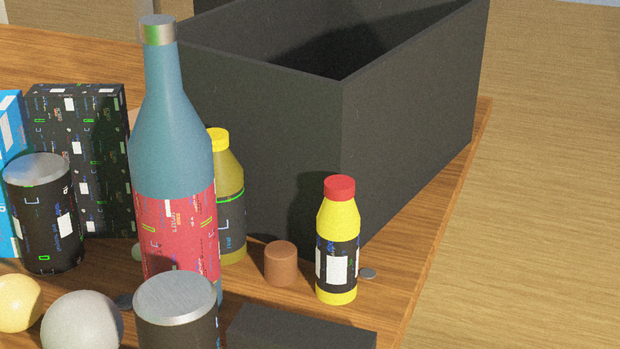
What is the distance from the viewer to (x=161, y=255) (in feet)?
2.18

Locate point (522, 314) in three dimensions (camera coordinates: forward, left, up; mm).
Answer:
(2109, -627, -413)

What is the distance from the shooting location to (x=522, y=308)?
2.13 meters

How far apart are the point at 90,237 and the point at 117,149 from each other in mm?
125

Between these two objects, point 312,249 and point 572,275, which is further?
point 572,275

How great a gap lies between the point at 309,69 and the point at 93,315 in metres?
0.59

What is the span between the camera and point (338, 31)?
1.10m

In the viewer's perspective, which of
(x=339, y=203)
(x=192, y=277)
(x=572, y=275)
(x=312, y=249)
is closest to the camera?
(x=192, y=277)

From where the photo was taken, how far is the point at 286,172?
2.510 ft

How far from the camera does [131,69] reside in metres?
1.30

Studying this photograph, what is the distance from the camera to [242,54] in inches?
37.28

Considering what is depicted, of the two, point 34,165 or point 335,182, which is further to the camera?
point 34,165

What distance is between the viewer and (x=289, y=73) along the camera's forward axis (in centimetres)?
70.6

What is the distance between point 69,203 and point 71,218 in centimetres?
1.8

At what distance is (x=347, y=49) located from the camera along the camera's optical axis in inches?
43.52

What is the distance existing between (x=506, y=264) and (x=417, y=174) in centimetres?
152.4

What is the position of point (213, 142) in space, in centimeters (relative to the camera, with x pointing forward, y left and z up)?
(73.4, 9.9, 3.2)

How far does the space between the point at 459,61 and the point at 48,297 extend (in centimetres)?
57.0

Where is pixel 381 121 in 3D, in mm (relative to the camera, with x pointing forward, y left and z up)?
(772, -77, 57)

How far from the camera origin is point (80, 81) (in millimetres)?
1248

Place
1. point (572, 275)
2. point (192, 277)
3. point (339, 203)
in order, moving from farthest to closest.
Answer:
point (572, 275) → point (339, 203) → point (192, 277)

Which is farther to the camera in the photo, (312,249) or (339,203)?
(312,249)

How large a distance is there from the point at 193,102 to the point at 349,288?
270 mm
